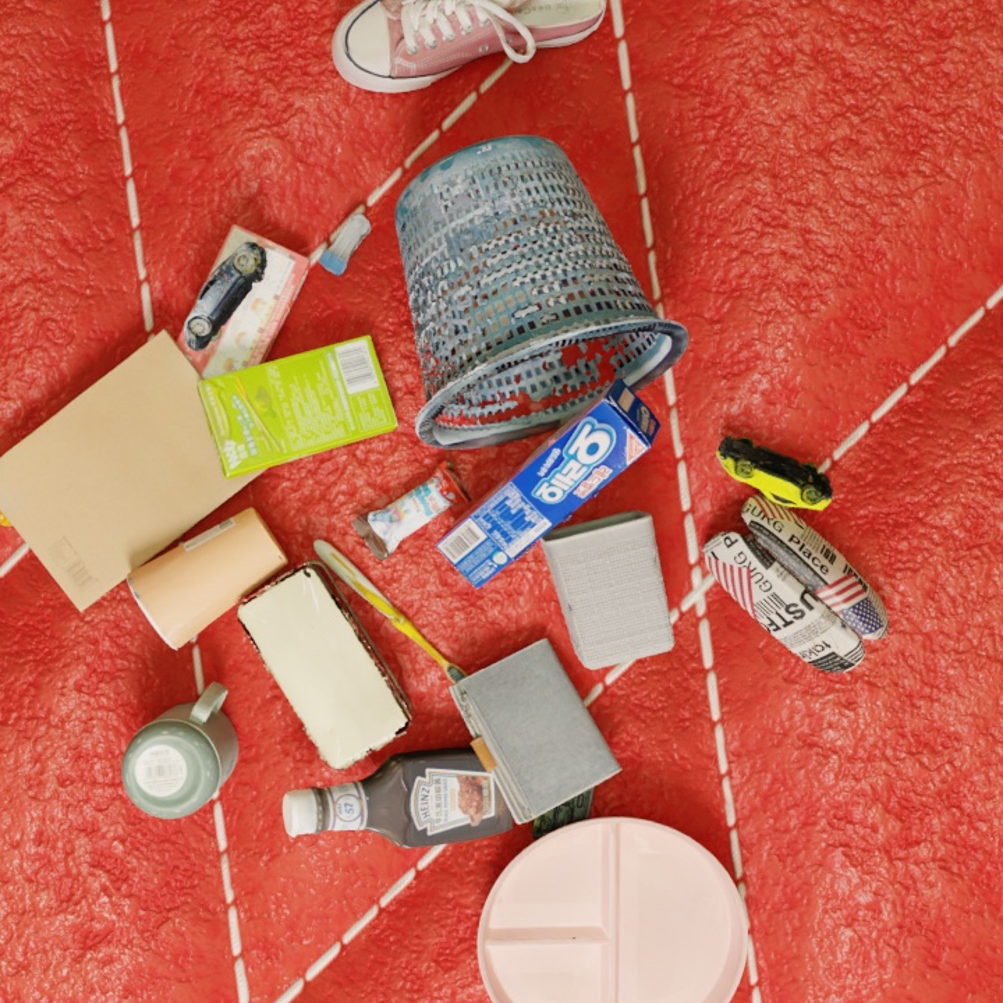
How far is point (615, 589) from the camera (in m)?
1.03
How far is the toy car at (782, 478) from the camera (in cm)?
109.7
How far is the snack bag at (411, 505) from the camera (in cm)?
111.4
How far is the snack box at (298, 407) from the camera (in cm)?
109.7
